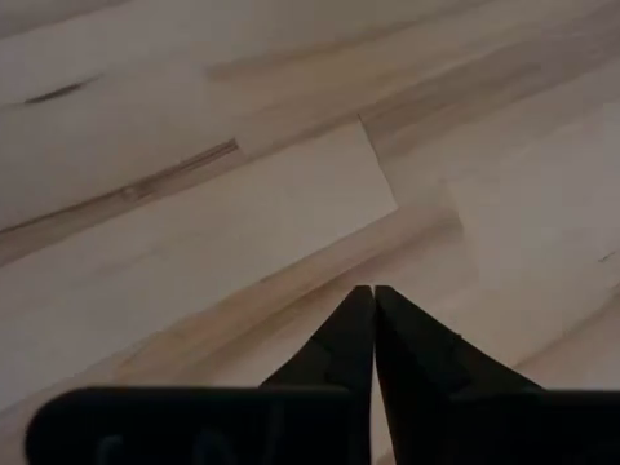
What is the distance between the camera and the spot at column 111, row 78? 15.4 cm
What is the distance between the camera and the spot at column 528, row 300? 19.6 cm
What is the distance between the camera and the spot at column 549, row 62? 19.7 cm
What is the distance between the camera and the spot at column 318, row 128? 17.1 cm
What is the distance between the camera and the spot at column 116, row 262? 15.5 cm
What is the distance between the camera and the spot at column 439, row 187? 18.4 cm
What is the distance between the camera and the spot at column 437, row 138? 18.4 cm
